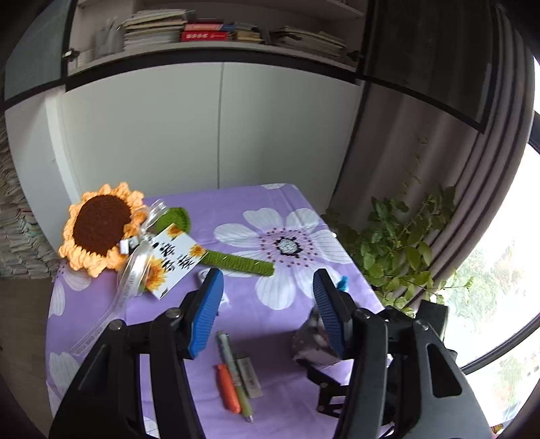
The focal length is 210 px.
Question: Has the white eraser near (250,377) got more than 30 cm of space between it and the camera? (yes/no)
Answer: no

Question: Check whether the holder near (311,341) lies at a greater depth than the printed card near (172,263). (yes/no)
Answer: no

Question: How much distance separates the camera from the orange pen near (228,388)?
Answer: 18.0 cm

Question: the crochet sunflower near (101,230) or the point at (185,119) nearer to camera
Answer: the crochet sunflower near (101,230)

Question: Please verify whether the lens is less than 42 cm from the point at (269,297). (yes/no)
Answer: yes

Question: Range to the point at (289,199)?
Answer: 50.3 cm

